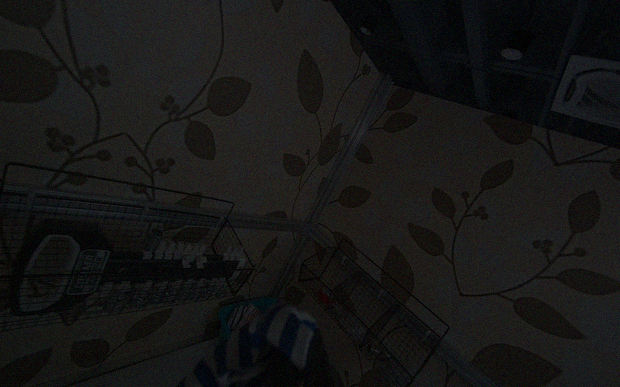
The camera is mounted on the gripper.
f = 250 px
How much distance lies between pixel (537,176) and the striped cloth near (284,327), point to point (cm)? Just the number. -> 69.9
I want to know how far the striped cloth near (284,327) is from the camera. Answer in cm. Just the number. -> 8.6
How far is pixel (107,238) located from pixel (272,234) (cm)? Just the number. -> 51.8
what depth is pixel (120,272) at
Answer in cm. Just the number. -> 34.5
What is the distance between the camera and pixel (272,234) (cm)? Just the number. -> 80.8
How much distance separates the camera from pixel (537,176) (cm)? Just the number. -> 56.1
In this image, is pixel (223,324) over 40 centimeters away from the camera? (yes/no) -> Yes
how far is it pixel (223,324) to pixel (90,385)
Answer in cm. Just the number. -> 30.9
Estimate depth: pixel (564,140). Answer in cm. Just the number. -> 54.5
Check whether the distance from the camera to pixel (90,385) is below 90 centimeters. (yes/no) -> Yes
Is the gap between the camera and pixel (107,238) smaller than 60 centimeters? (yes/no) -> Yes
